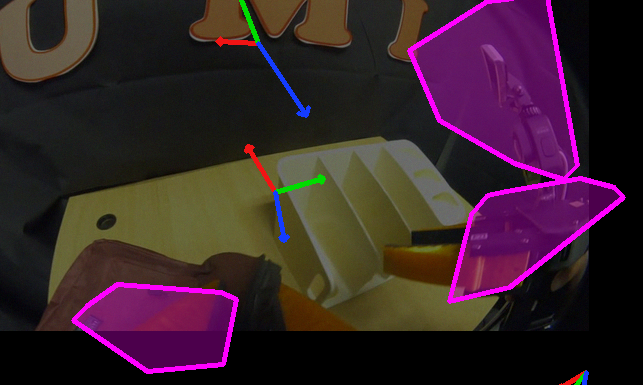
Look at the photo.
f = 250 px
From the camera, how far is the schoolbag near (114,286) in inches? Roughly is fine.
10
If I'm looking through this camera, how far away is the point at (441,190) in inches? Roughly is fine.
18
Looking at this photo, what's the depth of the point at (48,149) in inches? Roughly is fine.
14
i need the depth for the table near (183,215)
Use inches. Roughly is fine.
20
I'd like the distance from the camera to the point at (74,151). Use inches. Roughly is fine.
16
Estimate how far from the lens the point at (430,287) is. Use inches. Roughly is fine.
16
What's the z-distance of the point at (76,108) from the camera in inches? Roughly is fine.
13
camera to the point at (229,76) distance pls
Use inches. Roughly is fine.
19
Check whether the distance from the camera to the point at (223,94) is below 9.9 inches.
no
